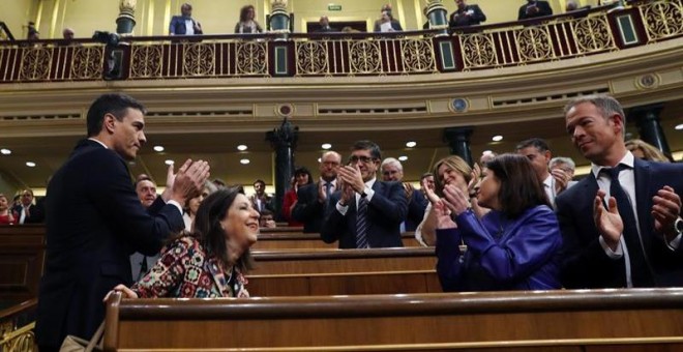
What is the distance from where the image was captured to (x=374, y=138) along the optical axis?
7.55 m

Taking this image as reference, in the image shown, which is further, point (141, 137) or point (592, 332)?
point (141, 137)

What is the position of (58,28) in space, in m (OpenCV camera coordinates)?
(-5.49, -2.86, 10.02)

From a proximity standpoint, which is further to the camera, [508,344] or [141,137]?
[141,137]

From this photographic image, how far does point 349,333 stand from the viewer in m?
1.23

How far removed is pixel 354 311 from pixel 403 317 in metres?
0.12

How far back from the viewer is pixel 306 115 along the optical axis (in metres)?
7.19

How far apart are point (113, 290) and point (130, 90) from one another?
6.10 meters

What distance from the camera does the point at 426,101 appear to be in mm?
7227

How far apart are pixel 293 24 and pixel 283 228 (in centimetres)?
633

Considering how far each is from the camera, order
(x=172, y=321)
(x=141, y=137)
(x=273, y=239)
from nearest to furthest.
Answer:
(x=172, y=321), (x=141, y=137), (x=273, y=239)

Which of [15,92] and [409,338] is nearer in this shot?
[409,338]

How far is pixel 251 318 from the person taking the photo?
1224 mm

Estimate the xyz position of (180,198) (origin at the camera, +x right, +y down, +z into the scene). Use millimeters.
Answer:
(-538, 74, 1729)

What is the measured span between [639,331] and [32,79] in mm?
7767

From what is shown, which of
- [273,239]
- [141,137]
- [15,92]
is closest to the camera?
[141,137]

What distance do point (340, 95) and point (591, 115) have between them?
5.55 metres

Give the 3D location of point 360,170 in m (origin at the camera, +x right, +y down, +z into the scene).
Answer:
(0.11, -0.03, 2.89)

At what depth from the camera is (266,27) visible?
9.94 meters

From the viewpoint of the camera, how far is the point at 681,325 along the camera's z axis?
123 cm

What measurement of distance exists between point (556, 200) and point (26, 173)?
9.28 meters

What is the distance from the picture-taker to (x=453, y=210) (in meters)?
1.57

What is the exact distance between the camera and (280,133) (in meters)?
7.09
